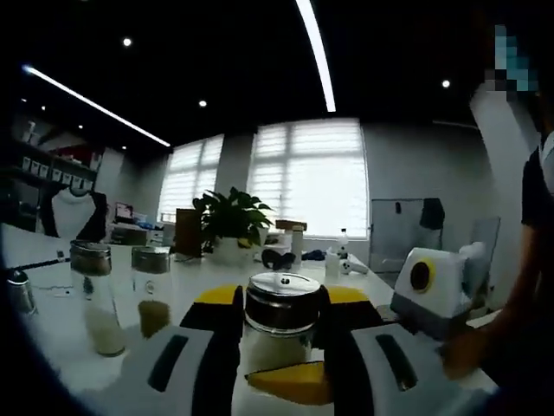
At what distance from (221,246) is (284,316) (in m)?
0.73

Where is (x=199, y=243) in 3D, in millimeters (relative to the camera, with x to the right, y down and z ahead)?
(-425, 189, 848)

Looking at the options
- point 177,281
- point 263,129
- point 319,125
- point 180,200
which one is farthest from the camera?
point 180,200

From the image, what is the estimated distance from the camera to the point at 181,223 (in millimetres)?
871

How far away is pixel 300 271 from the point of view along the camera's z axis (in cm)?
77.4

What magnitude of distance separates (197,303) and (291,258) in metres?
0.70

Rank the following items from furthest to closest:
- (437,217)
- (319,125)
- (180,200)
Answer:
1. (180,200)
2. (319,125)
3. (437,217)

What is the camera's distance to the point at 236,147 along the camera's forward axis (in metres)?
2.91

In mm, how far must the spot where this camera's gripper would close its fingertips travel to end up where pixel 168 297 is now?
171

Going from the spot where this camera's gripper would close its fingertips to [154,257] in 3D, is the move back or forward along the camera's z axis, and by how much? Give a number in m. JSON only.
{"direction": "forward", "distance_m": 0.043}

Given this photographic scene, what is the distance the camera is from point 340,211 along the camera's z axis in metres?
2.24

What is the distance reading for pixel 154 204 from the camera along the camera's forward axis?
3468 mm

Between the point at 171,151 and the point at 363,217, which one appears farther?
the point at 171,151

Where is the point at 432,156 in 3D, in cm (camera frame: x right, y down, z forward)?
(206.6, -68.4, 181.6)

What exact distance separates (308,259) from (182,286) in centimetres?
90.3

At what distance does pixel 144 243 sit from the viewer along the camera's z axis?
84.13 inches

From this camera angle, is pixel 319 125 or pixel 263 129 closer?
pixel 319 125

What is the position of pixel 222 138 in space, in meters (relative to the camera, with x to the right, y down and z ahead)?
(-1.145, -1.274, 3.131)

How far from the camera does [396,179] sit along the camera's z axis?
78.44 inches

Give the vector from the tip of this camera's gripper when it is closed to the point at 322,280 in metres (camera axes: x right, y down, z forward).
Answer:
(0.147, 0.220, 0.491)

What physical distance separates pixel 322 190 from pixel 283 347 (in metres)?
2.36

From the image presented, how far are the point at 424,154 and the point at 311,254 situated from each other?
7.067 ft

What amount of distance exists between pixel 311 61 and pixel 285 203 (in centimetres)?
194.0

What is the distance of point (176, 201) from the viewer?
3.25m

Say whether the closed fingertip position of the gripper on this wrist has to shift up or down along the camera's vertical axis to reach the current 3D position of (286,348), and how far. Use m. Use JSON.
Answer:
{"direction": "down", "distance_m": 0.033}

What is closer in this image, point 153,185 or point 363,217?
point 363,217

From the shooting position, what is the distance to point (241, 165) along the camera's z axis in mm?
2801
